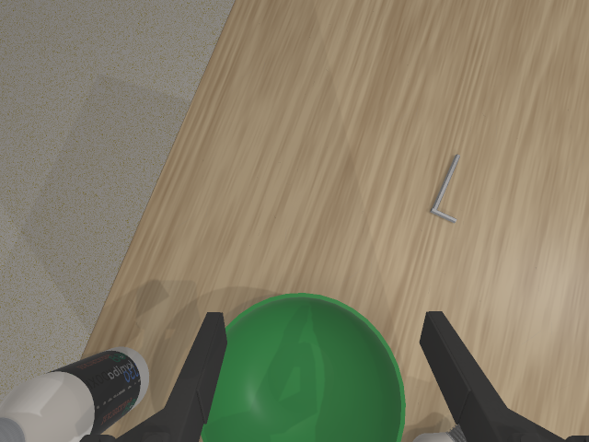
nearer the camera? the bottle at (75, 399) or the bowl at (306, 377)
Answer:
Going with the bottle.
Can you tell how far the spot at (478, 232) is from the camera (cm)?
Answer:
It's about 28.7 centimetres away.
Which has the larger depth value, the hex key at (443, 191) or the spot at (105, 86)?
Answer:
That would be the spot at (105, 86).
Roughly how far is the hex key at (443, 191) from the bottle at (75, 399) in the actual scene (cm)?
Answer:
Looks like 32.7 centimetres.
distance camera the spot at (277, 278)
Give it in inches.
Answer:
11.2 inches from the camera.
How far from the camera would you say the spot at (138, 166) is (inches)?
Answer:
Approximately 40.7 inches.
